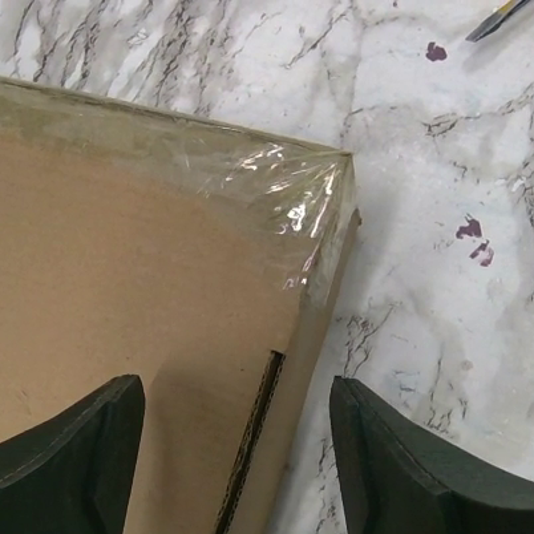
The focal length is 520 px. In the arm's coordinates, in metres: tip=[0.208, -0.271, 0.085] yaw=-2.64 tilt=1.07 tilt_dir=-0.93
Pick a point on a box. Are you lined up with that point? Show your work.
Box: pixel (37, 245)
Going straight down, the gripper lands at: (242, 392)
Error right in the picture ≈ -0.071 m
Error up in the picture ≈ 0.051 m
Picture right, in the arm's axes = (cos(yaw), sin(yaw)) = (cos(-2.64), sin(-2.64)) = (-0.877, -0.481)
Picture up, in the arm's axes = (-sin(yaw), cos(yaw)) = (0.481, -0.877)
Move = error right · picture right + error up · picture up = -0.071 · (-0.877, -0.481) + 0.051 · (0.481, -0.877) = (0.087, -0.011) m
Target = tip + move = (0.208, -0.271) + (0.087, -0.011) = (0.295, -0.282) m
Distance to move = √(0.087² + (-0.011)²) = 0.088 m
Lined up (within 0.02 m)? 0.088 ≥ 0.02, so no
